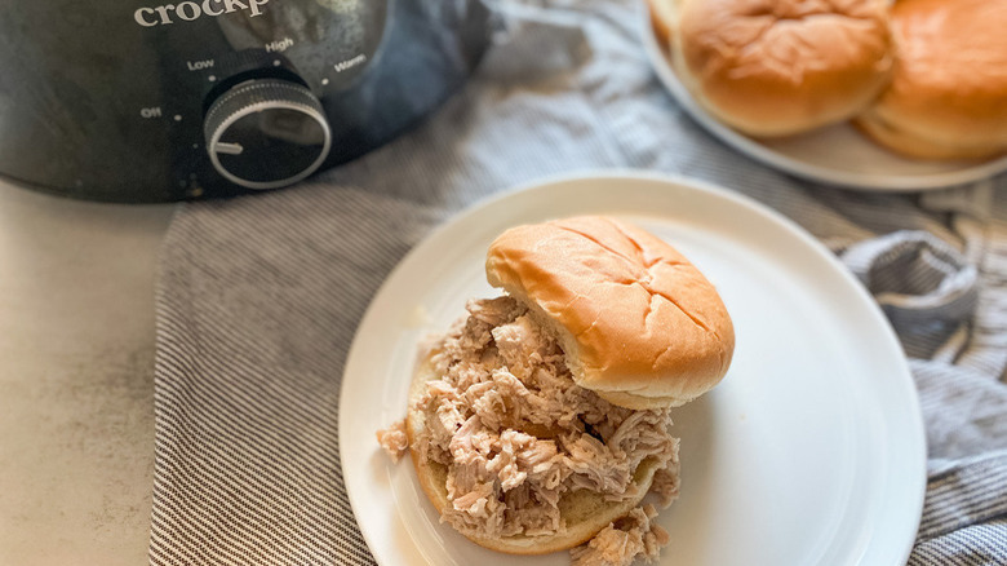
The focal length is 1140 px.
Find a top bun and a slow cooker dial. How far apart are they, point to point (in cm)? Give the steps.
Top bun: at (620, 309), depth ≈ 42.4 cm
Slow cooker dial: at (266, 133), depth ≈ 46.7 cm
Difference in the image plane ≈ 15.7 cm
Depth difference = 46.7 − 42.4 = 4.3 cm
Total distance = √(difference in the image plane² + depth difference²) = √(15.7² + 4.3²) = 16.3 cm
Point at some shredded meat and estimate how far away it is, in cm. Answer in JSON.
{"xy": [527, 428], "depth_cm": 43.6}
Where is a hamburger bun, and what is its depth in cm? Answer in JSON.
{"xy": [571, 502], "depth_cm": 44.1}
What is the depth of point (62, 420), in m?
0.463
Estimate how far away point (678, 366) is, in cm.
42.2
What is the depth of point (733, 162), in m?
0.586
